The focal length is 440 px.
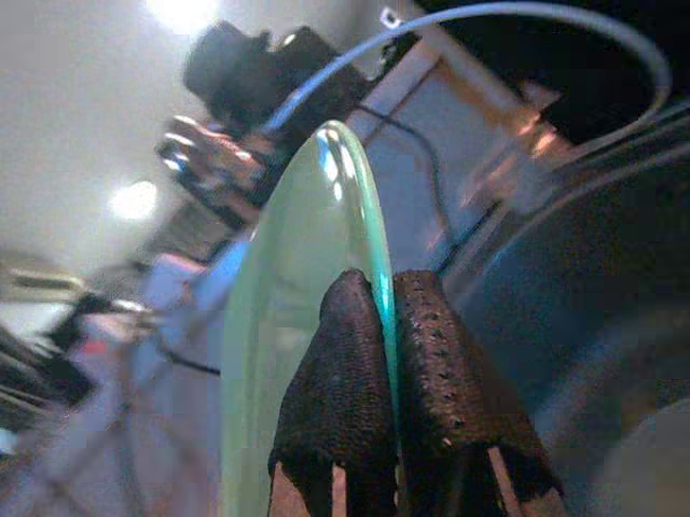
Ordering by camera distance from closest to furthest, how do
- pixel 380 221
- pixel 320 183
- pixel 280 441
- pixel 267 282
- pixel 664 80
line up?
pixel 280 441
pixel 380 221
pixel 320 183
pixel 267 282
pixel 664 80

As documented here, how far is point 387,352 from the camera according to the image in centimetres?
7.3

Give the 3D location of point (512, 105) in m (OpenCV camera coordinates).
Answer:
(0.193, -0.186, 0.499)

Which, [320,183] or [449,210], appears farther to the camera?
[449,210]

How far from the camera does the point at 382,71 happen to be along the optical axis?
0.615m

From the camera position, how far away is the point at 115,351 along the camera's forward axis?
519 mm

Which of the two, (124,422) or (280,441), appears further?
(124,422)

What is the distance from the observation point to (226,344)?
232 mm

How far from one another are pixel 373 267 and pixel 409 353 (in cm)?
2.4

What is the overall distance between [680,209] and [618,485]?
24.4 centimetres

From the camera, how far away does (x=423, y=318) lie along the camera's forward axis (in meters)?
0.074

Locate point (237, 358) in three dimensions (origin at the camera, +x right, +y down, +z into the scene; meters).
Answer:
(-0.053, 0.046, 0.215)

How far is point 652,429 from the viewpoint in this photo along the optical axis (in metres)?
0.395

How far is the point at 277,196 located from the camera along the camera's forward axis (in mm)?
204

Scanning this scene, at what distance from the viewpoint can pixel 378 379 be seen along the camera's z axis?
2.53 inches

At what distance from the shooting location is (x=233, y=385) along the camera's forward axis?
0.711 ft

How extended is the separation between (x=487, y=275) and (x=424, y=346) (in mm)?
451

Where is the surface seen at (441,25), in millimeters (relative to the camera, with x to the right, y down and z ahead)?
(106, -265, 475)

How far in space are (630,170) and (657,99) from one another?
0.074 m

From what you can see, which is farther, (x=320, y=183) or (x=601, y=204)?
(x=601, y=204)

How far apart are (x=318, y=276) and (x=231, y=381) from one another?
0.089m

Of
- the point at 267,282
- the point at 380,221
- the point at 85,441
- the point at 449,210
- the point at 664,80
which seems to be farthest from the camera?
the point at 449,210

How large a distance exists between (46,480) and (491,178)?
0.595m
